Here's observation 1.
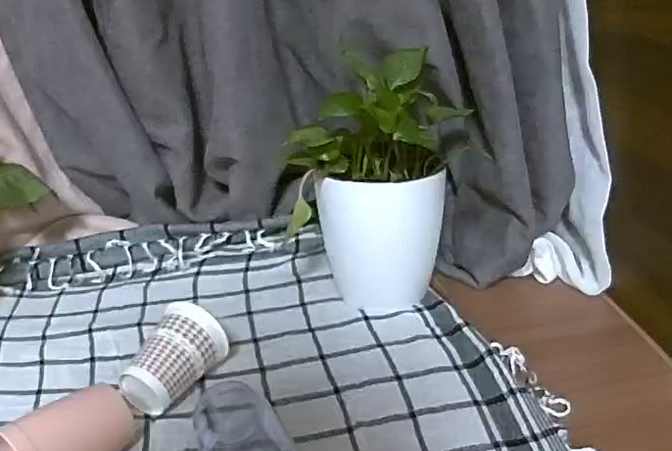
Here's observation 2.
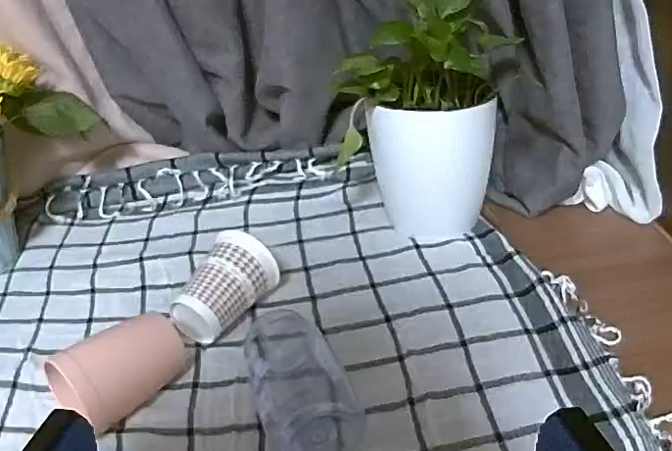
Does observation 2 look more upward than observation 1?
no

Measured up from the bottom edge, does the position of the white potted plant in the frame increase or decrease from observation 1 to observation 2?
increase

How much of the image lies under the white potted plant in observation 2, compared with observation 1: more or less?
more

